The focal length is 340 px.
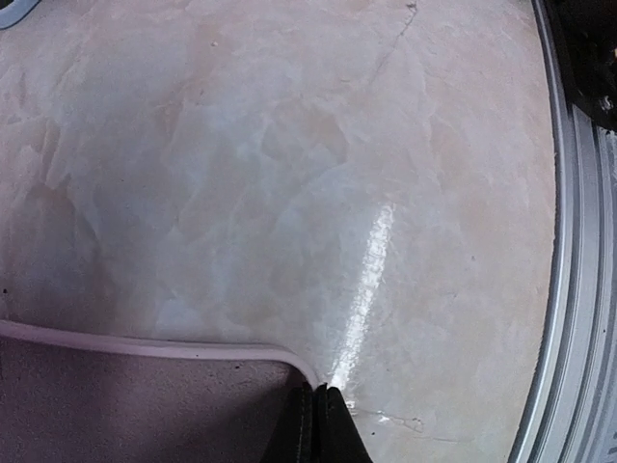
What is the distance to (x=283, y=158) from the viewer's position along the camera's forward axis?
112 millimetres

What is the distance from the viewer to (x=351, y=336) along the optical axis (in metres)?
0.106

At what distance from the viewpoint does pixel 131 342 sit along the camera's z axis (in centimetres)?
9.0

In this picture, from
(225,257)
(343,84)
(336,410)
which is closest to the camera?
(336,410)

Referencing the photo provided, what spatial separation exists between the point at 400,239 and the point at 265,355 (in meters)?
0.060

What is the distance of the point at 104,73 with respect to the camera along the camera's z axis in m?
0.103

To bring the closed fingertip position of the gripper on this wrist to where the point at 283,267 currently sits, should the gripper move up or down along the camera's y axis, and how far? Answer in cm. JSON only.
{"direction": "up", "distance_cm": 4.0}

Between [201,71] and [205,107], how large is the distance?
0.016 m

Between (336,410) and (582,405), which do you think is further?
(582,405)

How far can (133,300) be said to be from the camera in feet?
0.306

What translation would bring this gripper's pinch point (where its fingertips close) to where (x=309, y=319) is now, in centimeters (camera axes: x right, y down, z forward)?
(-0.1, -2.3, 1.0)

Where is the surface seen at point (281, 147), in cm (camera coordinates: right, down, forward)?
(-1.0, -2.9, 11.3)

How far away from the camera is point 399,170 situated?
0.399ft

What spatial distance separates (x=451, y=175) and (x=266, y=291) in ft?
0.277

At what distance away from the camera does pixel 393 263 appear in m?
0.114

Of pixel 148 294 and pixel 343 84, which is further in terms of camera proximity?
pixel 343 84

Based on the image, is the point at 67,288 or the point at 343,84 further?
the point at 343,84

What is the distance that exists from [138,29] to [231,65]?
4.6cm

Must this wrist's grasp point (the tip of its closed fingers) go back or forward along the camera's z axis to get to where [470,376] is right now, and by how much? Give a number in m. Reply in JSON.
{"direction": "forward", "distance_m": 0.019}

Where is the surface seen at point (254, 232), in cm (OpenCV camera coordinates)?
(-1.7, 0.0, 10.6)

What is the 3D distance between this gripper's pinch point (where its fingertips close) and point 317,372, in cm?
1.0

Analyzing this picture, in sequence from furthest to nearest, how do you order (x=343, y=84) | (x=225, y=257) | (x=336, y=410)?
(x=343, y=84) > (x=225, y=257) > (x=336, y=410)

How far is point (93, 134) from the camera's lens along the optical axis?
9.9cm

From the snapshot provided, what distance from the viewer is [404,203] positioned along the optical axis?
0.119 meters

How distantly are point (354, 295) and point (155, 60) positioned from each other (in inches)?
4.42

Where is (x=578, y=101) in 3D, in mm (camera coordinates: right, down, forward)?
(173, -84, 160)

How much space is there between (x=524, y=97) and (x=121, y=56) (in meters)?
0.195
